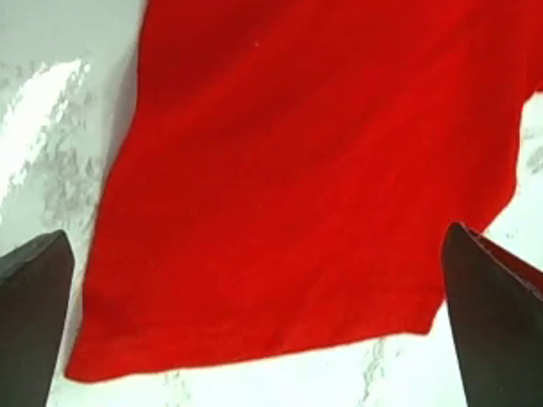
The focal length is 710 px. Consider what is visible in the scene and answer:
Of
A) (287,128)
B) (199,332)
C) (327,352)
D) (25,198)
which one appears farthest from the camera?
(327,352)

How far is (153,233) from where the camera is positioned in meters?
0.229

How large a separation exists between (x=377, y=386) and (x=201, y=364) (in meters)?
0.101

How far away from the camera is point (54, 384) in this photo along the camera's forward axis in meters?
0.240

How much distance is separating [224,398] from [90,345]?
70 mm

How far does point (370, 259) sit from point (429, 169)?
0.140 feet

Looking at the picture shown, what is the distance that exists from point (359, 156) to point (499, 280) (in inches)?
5.59

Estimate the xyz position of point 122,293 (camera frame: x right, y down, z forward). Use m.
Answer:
(-0.049, 0.029, 0.234)

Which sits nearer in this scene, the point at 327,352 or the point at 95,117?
the point at 95,117

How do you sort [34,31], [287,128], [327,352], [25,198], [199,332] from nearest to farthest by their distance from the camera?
[34,31]
[25,198]
[287,128]
[199,332]
[327,352]

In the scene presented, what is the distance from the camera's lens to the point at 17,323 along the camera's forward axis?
11.7cm

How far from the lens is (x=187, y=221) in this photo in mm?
233

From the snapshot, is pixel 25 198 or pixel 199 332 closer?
pixel 25 198

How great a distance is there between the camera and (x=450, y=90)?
26.1 centimetres

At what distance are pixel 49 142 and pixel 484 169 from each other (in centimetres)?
17.3

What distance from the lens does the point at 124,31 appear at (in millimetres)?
194

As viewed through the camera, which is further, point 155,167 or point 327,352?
point 327,352

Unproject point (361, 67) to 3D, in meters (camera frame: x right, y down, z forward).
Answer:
(0.030, -0.046, 0.237)

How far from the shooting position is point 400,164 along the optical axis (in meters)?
0.267

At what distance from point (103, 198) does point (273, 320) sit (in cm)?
9.0

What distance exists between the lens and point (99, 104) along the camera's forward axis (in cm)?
20.1

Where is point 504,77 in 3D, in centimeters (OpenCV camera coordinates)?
(8.9, -4.8, 26.8)

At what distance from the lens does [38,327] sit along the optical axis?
0.419 ft
